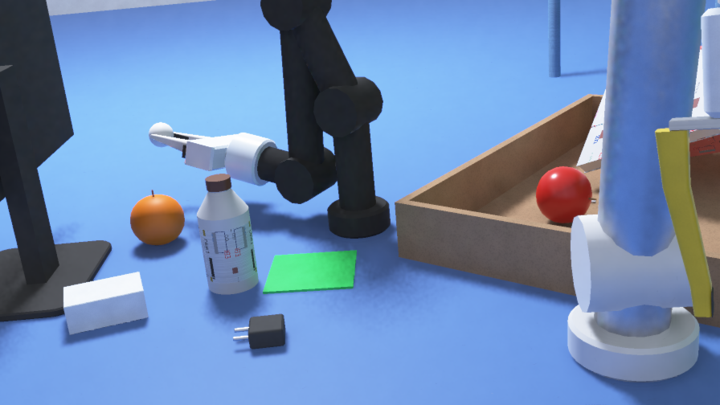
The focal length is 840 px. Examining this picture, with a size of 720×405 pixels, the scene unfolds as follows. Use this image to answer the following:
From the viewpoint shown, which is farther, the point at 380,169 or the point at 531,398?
the point at 380,169

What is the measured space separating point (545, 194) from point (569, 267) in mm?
189

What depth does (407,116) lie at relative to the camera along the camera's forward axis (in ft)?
5.731

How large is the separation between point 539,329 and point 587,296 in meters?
0.118

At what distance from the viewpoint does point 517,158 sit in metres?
1.275

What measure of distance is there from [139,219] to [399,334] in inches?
17.70

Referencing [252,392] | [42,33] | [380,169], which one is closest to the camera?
[252,392]

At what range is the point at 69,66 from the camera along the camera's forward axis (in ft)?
9.051

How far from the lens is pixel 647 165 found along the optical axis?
2.269 feet

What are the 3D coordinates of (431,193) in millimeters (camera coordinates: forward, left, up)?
(1093, -94, 12)

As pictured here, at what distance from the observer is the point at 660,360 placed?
0.751 metres

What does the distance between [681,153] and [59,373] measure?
66.4 centimetres

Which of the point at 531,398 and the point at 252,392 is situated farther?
the point at 252,392

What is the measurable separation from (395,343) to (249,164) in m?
0.440

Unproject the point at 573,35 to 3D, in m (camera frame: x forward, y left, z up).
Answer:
(2.481, -0.631, 0.493)

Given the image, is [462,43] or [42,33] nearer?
[42,33]

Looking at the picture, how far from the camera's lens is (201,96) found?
211.8cm

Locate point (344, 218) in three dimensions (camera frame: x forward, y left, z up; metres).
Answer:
(1.135, 0.021, -0.021)

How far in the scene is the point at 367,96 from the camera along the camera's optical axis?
1103mm

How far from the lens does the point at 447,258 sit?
1.027 m

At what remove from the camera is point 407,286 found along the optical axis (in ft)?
3.255

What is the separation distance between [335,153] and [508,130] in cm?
55.2

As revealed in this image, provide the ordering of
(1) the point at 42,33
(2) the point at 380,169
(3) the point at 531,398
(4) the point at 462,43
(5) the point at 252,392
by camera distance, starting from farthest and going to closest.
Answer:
1. (4) the point at 462,43
2. (2) the point at 380,169
3. (1) the point at 42,33
4. (5) the point at 252,392
5. (3) the point at 531,398
